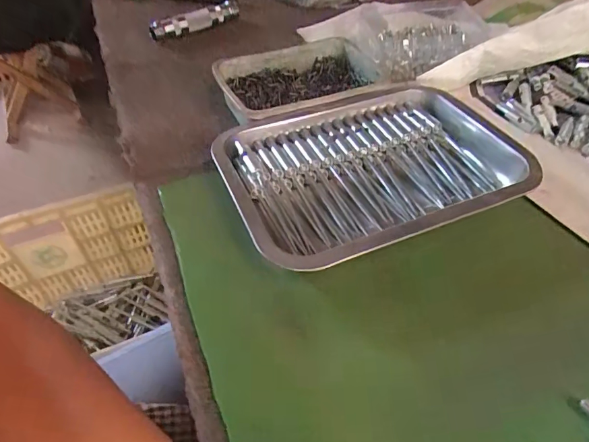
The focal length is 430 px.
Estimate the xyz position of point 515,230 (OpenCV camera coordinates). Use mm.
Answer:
(181, 8, 349)

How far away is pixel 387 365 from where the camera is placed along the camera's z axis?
28.8 cm

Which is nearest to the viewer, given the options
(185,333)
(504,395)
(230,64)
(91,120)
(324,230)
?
(504,395)

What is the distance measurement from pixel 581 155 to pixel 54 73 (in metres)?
1.573

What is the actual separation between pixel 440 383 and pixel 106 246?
812 mm

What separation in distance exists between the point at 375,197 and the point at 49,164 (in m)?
1.331

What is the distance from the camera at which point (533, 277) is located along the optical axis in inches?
12.82

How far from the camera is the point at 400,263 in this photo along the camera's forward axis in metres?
0.338

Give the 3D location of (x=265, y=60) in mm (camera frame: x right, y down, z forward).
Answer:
(-35, -191, 507)

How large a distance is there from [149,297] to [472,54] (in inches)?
30.84

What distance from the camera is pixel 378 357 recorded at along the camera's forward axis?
29.1cm

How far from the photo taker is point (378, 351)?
0.965 ft

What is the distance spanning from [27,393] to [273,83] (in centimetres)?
40.7

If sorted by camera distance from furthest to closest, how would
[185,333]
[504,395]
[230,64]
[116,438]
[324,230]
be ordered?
[230,64] > [324,230] > [185,333] > [504,395] > [116,438]

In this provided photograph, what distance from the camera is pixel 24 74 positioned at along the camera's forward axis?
1.324 m

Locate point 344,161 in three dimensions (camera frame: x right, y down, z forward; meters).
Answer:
(0.048, -0.057, 0.406)

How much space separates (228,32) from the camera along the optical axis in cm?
66.5

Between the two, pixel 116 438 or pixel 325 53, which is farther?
pixel 325 53

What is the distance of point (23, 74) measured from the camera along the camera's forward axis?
131.8 cm

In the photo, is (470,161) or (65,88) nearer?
(470,161)

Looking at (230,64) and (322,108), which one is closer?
(322,108)

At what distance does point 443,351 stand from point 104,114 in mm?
1442

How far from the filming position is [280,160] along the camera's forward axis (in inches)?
15.71
